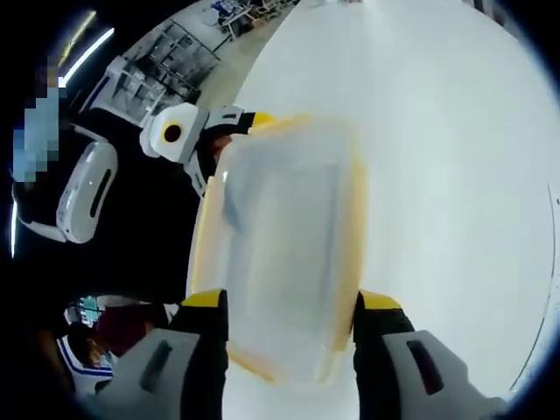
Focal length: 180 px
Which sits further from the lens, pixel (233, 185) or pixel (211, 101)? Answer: pixel (211, 101)
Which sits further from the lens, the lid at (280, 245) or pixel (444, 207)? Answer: the lid at (280, 245)
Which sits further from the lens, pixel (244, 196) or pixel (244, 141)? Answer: pixel (244, 196)
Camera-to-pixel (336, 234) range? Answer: 18 cm
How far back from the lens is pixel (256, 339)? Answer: 19 cm
